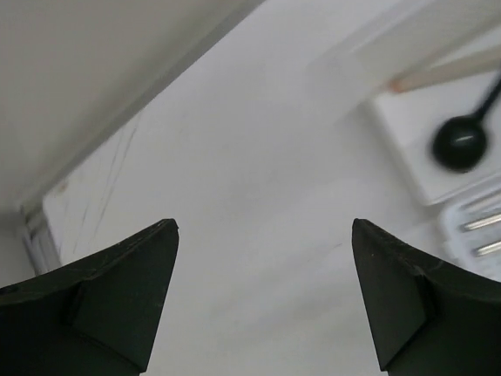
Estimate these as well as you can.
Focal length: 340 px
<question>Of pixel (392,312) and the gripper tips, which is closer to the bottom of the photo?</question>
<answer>pixel (392,312)</answer>
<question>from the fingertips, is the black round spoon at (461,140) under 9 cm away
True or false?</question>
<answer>false</answer>
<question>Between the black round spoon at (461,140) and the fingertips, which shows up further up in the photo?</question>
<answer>the black round spoon at (461,140)</answer>
